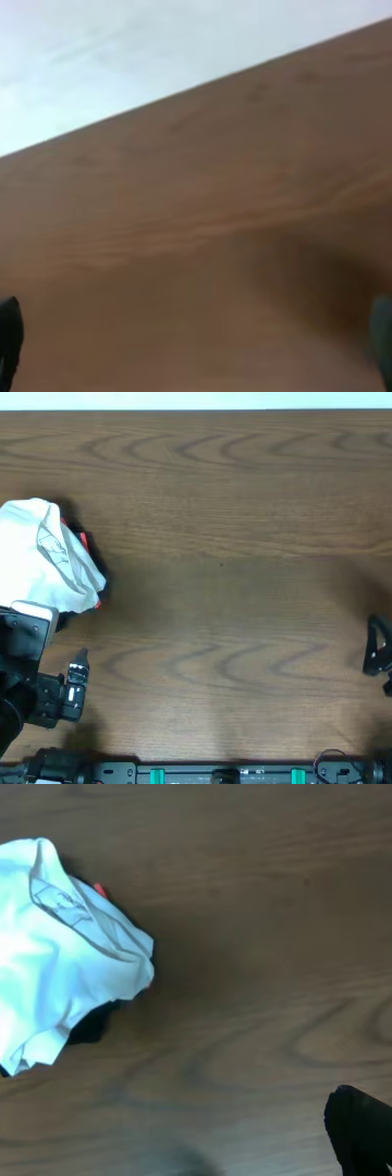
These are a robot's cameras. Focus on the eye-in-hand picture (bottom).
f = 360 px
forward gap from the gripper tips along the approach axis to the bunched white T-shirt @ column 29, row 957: 22.1 cm
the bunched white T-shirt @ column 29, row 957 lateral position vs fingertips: 11.8 cm to the left
